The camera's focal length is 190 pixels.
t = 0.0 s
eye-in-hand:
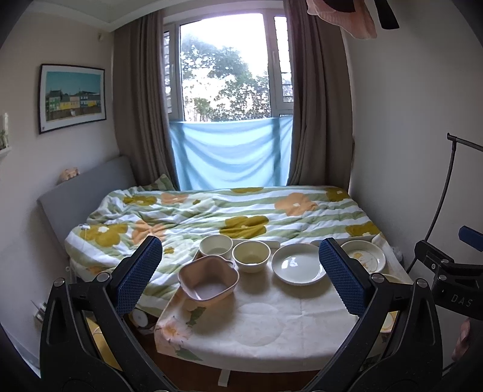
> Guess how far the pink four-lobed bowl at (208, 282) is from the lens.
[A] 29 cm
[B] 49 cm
[B] 49 cm
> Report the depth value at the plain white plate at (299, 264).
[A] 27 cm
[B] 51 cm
[B] 51 cm
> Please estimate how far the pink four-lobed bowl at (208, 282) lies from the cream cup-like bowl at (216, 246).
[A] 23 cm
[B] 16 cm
[B] 16 cm
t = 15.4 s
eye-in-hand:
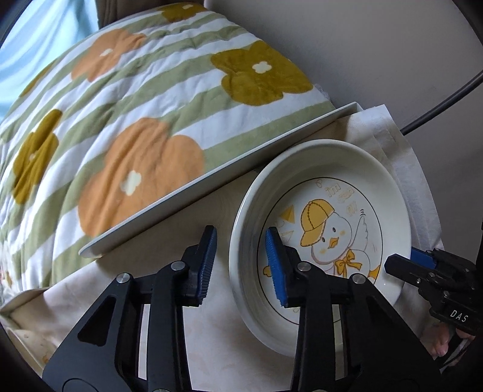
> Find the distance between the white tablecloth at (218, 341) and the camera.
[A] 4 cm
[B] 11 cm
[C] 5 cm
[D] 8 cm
[B] 11 cm
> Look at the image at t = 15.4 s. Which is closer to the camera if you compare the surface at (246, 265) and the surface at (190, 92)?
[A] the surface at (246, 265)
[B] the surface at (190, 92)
[A] the surface at (246, 265)
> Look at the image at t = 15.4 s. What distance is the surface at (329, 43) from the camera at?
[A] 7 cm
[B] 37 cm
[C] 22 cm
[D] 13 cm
[B] 37 cm
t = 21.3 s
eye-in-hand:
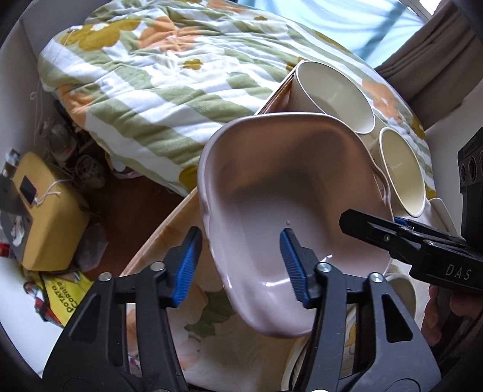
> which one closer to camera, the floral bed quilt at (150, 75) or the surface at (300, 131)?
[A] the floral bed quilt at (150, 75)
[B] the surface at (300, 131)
[B] the surface at (300, 131)
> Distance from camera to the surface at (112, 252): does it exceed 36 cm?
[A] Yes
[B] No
[A] Yes
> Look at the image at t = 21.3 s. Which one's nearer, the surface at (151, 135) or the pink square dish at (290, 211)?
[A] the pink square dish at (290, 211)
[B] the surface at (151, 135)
[A] the pink square dish at (290, 211)
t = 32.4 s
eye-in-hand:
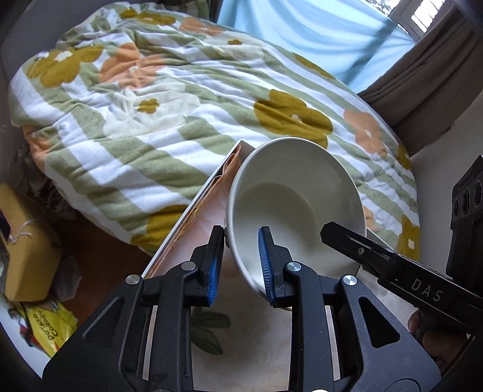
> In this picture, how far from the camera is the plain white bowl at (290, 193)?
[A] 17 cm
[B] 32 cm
[A] 17 cm
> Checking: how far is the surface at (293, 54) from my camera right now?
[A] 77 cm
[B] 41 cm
[A] 77 cm
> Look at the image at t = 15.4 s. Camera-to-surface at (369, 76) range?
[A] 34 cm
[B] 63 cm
[A] 34 cm
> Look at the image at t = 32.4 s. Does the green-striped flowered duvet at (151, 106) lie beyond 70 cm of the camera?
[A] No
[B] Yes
[A] No
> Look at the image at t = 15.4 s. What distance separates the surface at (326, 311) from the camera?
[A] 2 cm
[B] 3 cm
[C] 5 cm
[C] 5 cm
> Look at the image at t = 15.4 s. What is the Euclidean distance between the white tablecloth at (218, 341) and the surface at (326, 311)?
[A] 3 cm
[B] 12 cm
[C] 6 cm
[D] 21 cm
[B] 12 cm
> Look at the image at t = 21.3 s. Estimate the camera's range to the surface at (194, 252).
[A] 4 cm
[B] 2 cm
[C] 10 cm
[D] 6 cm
[C] 10 cm
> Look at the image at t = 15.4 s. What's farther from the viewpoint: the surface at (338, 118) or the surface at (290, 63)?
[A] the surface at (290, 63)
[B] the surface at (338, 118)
[A] the surface at (290, 63)
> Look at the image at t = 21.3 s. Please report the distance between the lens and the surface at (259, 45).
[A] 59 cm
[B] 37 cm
[A] 59 cm
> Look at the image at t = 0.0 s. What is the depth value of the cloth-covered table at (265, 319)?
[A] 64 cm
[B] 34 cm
[B] 34 cm
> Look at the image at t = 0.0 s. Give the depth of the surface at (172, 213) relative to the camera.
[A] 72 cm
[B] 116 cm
[B] 116 cm
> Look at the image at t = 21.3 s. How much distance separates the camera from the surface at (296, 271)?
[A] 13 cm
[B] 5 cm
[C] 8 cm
[C] 8 cm
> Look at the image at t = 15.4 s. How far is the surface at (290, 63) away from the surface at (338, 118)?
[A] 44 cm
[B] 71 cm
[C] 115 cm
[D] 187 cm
[A] 44 cm
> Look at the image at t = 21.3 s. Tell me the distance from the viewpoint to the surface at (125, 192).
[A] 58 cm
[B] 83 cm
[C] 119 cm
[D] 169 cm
[B] 83 cm
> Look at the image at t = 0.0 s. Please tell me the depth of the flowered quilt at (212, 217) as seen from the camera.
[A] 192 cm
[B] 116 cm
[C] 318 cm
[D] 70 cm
[B] 116 cm
